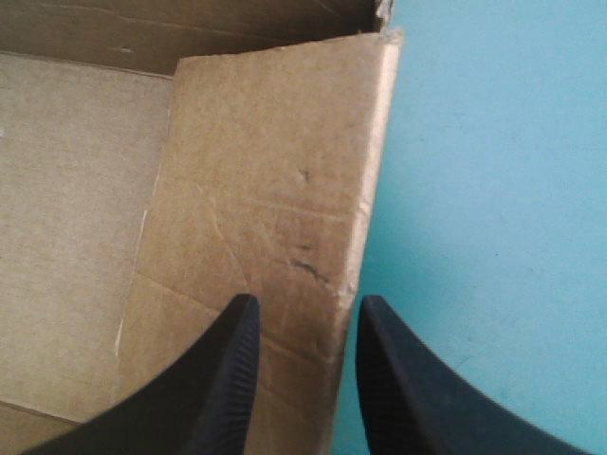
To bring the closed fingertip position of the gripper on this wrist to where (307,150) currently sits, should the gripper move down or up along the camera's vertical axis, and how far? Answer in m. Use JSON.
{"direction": "up", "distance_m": 0.048}

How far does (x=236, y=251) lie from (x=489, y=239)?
0.12m

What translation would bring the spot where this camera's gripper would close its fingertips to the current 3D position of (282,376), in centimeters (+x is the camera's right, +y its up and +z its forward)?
(-0.7, -1.4, 0.4)

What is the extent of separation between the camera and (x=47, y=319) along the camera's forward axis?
23.5 centimetres

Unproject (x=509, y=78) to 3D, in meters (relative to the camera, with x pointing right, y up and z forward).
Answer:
(0.091, 0.056, 0.208)

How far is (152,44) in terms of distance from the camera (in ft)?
0.62

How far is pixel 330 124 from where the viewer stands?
0.13 meters

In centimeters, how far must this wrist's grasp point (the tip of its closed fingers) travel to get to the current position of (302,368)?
1.0

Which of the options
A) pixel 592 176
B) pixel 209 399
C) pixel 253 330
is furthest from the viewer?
pixel 592 176

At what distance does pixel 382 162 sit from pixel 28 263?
18.2cm

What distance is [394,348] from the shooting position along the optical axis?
0.09m

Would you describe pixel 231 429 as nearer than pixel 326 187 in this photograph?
Yes

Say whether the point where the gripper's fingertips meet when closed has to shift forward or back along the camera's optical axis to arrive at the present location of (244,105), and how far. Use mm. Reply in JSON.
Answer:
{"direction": "forward", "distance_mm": 32}

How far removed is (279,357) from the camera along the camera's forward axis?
0.421 feet

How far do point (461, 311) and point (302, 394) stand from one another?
114 millimetres

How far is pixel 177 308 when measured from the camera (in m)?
0.17

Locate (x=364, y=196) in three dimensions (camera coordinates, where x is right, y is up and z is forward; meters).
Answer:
(0.016, 0.002, 0.118)

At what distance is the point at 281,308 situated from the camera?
13.1cm

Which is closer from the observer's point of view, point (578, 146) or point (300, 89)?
point (300, 89)

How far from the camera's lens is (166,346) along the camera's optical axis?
167 millimetres

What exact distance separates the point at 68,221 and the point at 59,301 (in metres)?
0.04

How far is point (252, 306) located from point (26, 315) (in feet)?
0.60

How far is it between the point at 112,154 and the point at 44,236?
2.13 inches

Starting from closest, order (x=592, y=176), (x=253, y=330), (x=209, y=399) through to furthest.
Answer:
1. (x=209, y=399)
2. (x=253, y=330)
3. (x=592, y=176)

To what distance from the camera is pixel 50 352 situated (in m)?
0.23

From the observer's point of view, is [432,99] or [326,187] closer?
[326,187]

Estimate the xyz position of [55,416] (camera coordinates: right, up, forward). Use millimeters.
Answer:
(-122, -105, 234)
